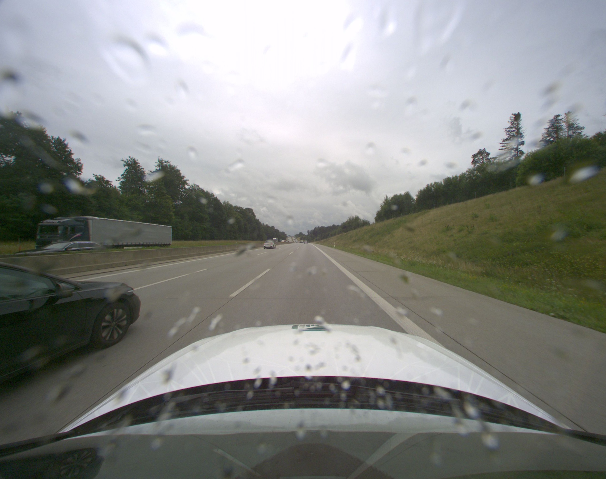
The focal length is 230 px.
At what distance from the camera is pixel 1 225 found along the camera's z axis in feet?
110

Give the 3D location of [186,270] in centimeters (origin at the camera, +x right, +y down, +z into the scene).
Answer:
(-642, 168, 1202)

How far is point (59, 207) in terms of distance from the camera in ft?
146

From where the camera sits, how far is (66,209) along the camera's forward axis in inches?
1597

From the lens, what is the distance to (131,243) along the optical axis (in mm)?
28713

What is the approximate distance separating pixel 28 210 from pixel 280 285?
169 ft

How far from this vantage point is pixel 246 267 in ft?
42.4

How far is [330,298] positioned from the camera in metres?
5.98

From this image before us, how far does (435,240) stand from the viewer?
68.0 feet

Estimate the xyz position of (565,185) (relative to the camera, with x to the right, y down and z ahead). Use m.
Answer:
(21.09, -4.27, 18.52)

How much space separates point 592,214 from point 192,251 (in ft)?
89.0

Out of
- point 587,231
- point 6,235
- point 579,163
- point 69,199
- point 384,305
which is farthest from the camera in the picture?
point 69,199

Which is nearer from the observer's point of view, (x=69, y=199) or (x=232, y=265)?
(x=232, y=265)

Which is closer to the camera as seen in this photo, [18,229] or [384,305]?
[384,305]

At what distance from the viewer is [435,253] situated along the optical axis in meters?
17.1

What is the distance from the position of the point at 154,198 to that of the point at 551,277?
3554 inches

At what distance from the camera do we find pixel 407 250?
22.0 m

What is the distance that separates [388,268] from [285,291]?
6.87 meters

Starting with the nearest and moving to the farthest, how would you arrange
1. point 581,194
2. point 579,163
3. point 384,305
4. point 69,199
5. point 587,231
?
point 384,305 < point 587,231 < point 581,194 < point 579,163 < point 69,199

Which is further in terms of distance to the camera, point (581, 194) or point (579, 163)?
point (579, 163)

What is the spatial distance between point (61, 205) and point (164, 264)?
45595mm

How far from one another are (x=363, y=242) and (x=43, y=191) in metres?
55.3

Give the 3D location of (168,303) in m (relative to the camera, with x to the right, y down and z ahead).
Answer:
(-3.43, 1.59, 5.61)
